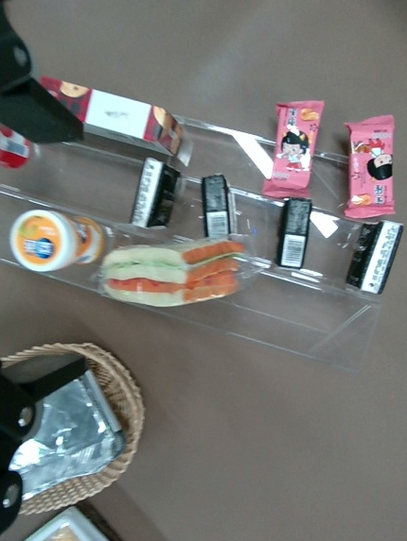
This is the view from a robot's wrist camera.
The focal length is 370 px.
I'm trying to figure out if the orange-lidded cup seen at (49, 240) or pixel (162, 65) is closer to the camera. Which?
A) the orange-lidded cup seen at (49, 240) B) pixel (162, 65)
A) the orange-lidded cup seen at (49, 240)
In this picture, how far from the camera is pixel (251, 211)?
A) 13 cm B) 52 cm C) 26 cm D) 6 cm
B) 52 cm
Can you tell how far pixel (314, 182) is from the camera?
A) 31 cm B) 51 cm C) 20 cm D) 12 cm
B) 51 cm
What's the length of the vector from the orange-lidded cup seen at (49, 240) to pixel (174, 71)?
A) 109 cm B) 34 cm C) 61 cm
B) 34 cm
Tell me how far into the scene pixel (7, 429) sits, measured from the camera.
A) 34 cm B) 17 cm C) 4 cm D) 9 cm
D) 9 cm
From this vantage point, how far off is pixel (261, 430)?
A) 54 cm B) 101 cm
A) 54 cm
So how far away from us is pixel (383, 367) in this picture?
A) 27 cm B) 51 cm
B) 51 cm
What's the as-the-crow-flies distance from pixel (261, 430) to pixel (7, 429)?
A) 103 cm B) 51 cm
B) 51 cm
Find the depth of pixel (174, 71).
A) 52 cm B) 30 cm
A) 52 cm
